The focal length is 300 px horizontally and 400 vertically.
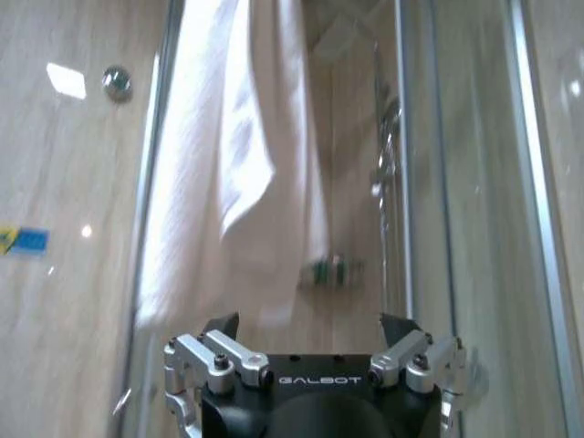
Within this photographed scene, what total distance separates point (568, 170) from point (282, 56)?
1.863 feet

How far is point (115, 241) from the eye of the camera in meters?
1.01

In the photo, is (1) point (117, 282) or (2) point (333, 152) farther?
(2) point (333, 152)

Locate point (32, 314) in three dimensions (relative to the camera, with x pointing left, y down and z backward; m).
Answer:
(0.790, 0.204, -0.879)

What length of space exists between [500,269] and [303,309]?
75.1 cm

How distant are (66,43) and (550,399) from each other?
1586 millimetres

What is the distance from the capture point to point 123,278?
1003mm

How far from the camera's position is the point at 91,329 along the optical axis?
939mm

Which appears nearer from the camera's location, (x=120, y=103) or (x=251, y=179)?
(x=251, y=179)

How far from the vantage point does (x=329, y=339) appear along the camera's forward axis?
51.55 inches

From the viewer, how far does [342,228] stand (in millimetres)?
1363

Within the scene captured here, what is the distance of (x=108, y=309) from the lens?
3.176 ft

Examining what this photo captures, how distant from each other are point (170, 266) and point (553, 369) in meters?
0.79

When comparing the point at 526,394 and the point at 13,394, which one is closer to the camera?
the point at 526,394

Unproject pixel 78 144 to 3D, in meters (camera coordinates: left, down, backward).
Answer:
(0.745, -0.200, -1.002)

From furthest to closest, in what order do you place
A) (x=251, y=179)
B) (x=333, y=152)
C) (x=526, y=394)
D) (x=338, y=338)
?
(x=333, y=152) > (x=338, y=338) > (x=526, y=394) > (x=251, y=179)

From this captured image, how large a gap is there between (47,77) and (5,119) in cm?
15.8

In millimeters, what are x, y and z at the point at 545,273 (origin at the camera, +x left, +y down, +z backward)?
(-553, 84, -662)

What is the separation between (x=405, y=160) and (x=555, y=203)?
466mm

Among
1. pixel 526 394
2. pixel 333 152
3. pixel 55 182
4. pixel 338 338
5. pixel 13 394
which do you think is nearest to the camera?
pixel 526 394

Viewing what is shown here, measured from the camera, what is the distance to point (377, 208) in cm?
119.2

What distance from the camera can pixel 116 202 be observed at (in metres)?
1.03

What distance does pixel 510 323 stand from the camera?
2.370 feet
